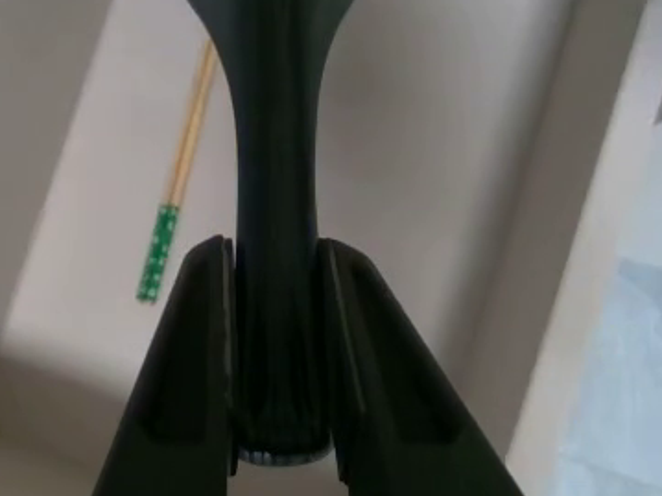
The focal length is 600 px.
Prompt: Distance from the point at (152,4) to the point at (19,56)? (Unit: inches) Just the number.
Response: 5.0

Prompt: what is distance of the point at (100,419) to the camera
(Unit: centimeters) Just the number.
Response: 42.5

